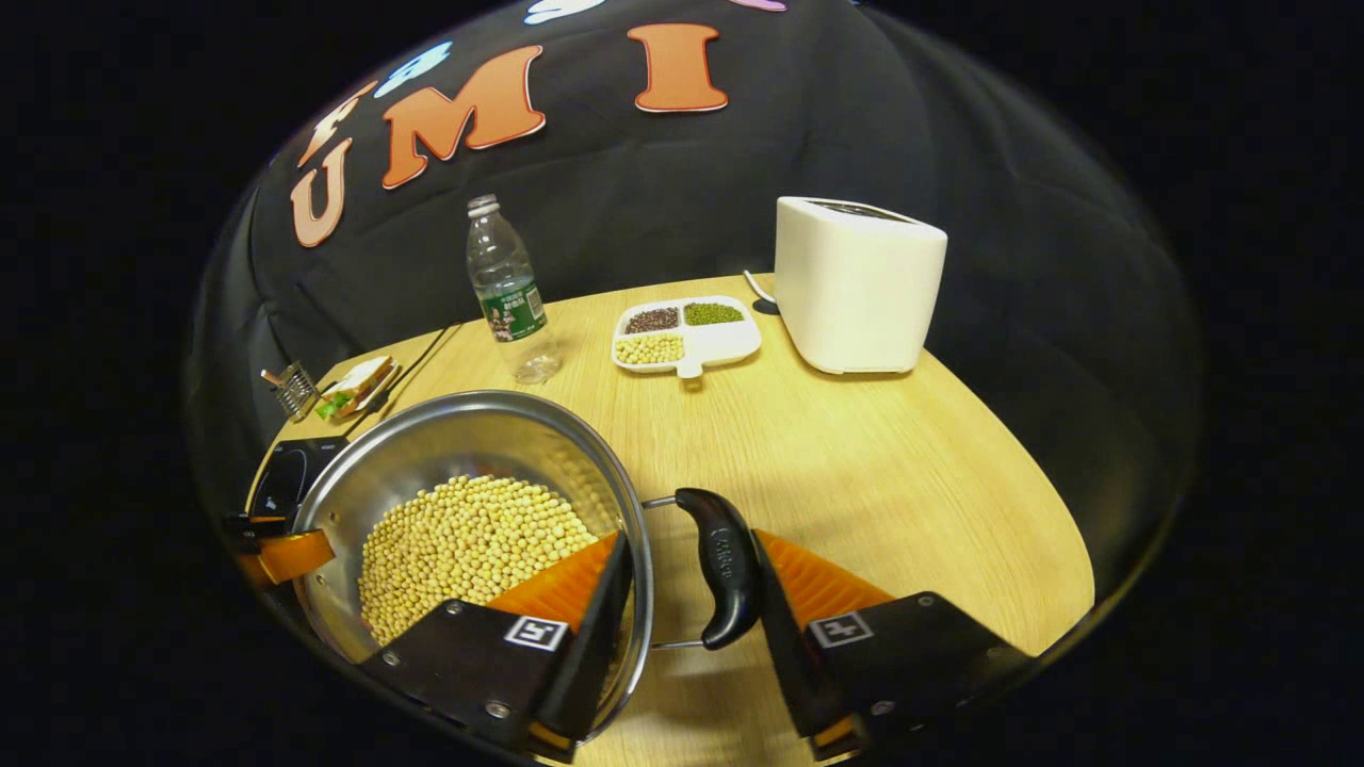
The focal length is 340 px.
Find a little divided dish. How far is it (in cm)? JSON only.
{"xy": [708, 342], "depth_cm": 34.5}
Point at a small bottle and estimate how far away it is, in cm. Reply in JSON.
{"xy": [499, 262], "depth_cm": 26.3}
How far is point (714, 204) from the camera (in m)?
0.543
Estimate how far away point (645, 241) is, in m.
0.575
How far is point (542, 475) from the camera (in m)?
0.207
